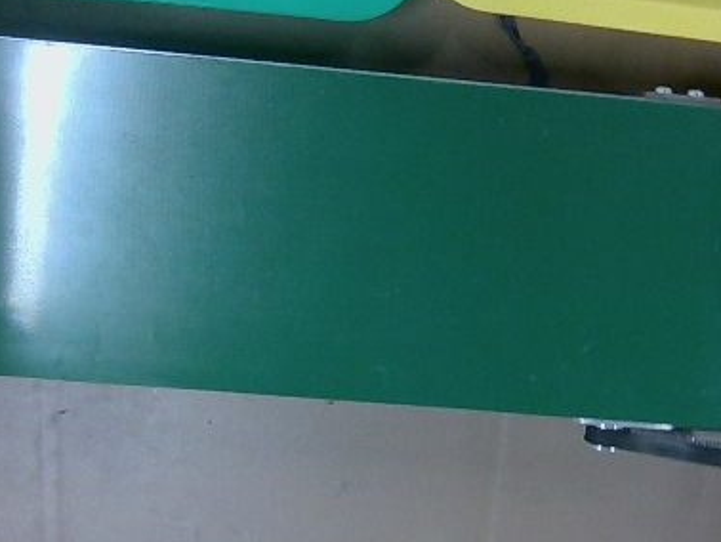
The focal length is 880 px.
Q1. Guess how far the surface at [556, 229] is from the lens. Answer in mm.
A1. Roughly 389mm.

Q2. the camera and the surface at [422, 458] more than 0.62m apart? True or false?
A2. False.

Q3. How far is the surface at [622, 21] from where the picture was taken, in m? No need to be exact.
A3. Roughly 0.41m.

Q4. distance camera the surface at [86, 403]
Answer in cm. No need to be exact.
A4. Roughly 50cm.

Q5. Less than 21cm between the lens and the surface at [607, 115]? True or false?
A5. False.

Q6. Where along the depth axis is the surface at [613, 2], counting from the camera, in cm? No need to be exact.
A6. Roughly 41cm.

